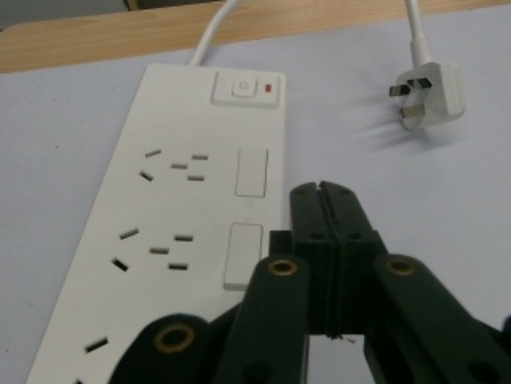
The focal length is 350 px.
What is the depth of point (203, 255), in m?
0.147
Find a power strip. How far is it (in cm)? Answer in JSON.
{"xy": [187, 212], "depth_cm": 15.7}
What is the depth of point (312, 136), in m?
0.222
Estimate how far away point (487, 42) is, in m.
0.293
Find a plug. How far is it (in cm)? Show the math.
Location: (430, 85)
Endpoints: (421, 66), (435, 123)
Size in pixels = √((435 − 421)² + (123 − 66)²) = 59 px
Physical size ≈ 3.5 cm
Distance = focal length × physical size ÷ size in pixels = 350 × 3.5 ÷ 59 = 20.8 cm
